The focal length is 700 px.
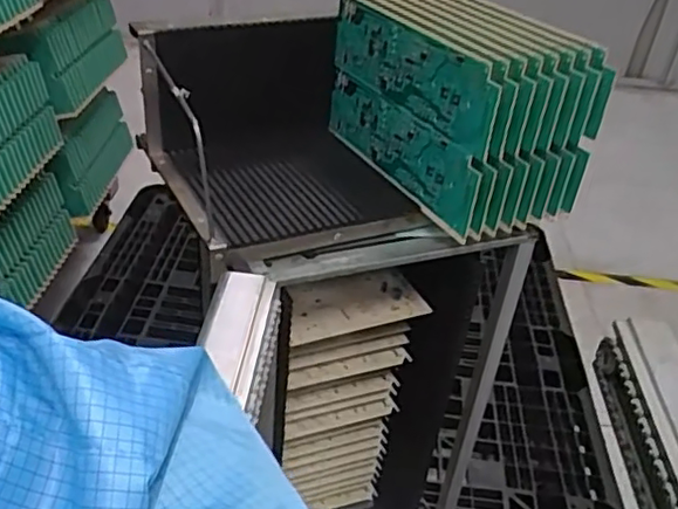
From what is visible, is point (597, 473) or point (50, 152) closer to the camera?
point (597, 473)

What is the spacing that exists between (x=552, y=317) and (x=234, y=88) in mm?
841

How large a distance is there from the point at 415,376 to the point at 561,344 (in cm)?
52.9

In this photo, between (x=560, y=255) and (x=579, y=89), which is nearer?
(x=579, y=89)

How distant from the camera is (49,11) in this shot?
1.221 meters

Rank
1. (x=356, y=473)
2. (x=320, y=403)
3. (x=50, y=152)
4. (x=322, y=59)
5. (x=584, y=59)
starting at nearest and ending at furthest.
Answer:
(x=584, y=59) < (x=322, y=59) < (x=320, y=403) < (x=356, y=473) < (x=50, y=152)

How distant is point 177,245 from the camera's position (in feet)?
5.396

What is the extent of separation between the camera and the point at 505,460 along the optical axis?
3.854 feet

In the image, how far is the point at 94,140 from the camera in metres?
1.429

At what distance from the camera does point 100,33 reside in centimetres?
137.7

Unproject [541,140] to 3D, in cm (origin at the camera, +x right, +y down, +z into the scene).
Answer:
(18.0, -10.1, 64.3)

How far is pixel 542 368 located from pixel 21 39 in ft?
3.606

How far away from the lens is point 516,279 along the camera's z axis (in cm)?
78.6

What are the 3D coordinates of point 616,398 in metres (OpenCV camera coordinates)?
(0.210, 0.110, 0.540)

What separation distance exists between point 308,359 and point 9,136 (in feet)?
2.109

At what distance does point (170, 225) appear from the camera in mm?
1666

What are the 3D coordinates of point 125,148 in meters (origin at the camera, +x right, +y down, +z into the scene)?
(-0.488, -0.244, 1.578)

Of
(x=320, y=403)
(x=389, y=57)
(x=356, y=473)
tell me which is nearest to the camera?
(x=389, y=57)

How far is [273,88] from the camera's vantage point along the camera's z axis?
0.892 metres

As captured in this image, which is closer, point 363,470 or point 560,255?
point 363,470

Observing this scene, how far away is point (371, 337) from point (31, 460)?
2.115ft

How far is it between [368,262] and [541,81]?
0.720 ft

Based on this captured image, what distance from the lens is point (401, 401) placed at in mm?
962
